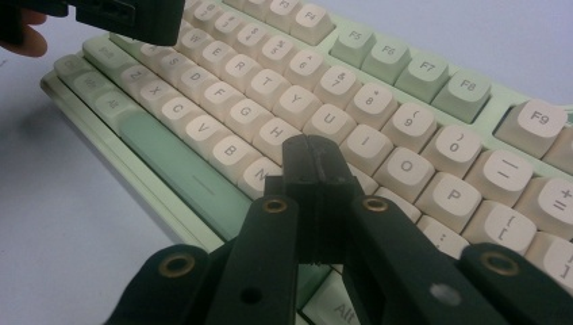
(1) Is a keyboard visible?
Solution: Yes.
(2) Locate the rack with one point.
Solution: No rack in this image.
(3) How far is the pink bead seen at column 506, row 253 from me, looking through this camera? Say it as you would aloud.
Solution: No pink bead visible.
